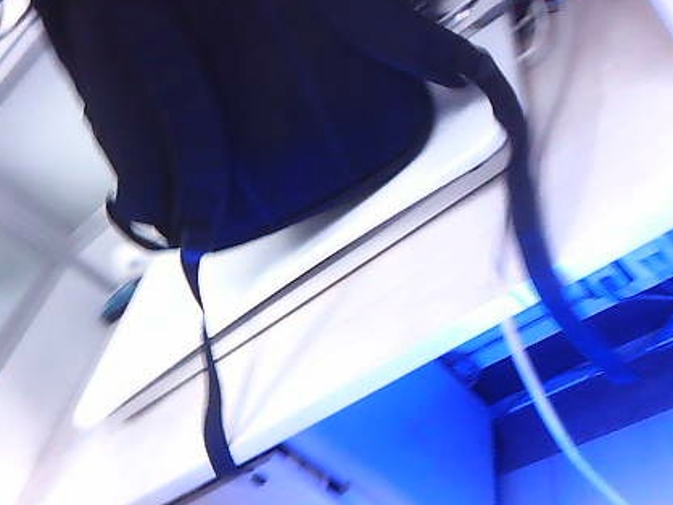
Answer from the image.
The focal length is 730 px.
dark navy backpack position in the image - (x=239, y=79)
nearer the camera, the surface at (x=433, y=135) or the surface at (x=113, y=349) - the surface at (x=433, y=135)
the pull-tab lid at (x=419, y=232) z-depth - no pull-tab lid in this image
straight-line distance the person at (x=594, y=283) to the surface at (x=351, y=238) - person not visible
